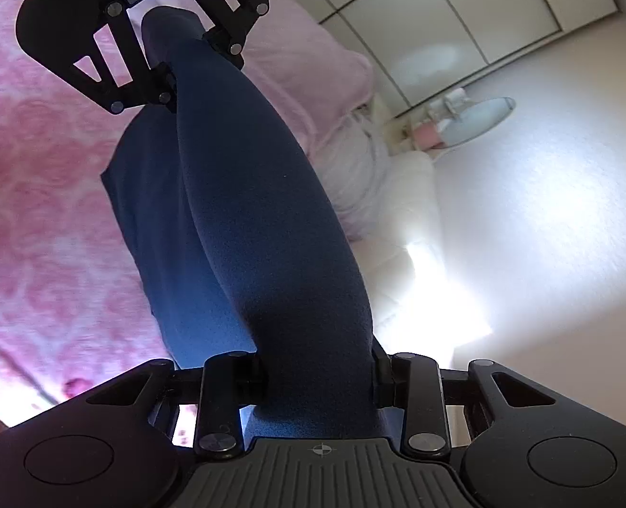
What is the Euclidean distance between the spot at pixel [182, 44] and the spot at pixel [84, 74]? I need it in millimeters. 52 mm
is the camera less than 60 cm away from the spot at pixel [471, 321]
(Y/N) N
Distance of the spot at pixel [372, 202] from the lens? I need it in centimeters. Roughly 102.9 cm.
